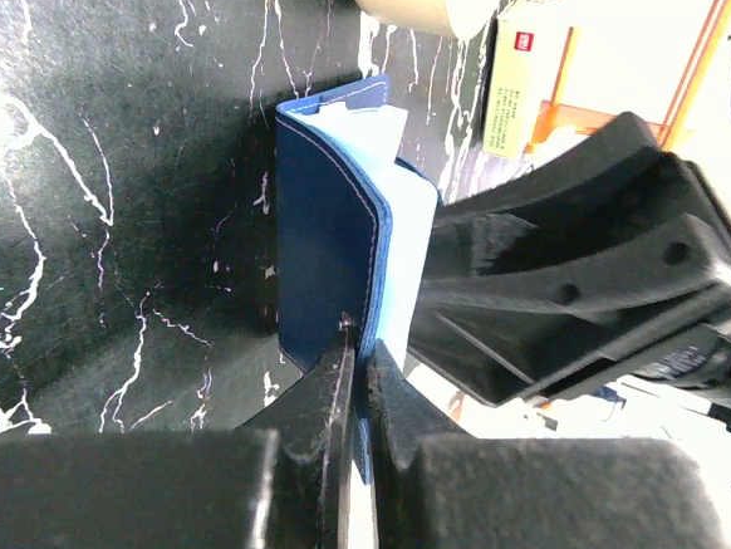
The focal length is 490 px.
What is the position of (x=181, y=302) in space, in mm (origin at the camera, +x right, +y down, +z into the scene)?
(-59, 9, 157)

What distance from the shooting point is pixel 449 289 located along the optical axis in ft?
0.563

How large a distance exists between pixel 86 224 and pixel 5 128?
28 millimetres

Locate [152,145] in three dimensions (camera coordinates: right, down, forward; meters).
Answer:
(-0.055, -0.034, 0.127)

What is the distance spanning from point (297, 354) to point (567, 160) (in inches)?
5.03

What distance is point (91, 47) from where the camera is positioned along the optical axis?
0.105 m

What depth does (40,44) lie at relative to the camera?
96 mm

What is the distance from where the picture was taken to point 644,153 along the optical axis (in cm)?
16.7

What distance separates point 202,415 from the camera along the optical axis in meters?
0.189

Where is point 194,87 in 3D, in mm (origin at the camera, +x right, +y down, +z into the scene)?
(-47, -51, 133)

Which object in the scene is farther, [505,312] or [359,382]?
[505,312]

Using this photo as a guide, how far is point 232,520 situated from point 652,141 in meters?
0.185

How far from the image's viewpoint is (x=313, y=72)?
180 mm

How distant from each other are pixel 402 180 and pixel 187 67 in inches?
2.53

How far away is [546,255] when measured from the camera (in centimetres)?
19.7

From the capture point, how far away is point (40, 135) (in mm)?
101

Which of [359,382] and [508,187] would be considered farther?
[508,187]

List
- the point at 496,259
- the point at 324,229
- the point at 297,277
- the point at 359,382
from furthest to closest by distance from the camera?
the point at 496,259, the point at 297,277, the point at 324,229, the point at 359,382

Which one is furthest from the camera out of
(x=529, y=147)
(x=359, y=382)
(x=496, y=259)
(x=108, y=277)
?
(x=529, y=147)

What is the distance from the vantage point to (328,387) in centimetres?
10.0

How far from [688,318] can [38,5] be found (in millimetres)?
186

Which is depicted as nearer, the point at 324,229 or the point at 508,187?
the point at 324,229

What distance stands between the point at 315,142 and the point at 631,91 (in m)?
0.625
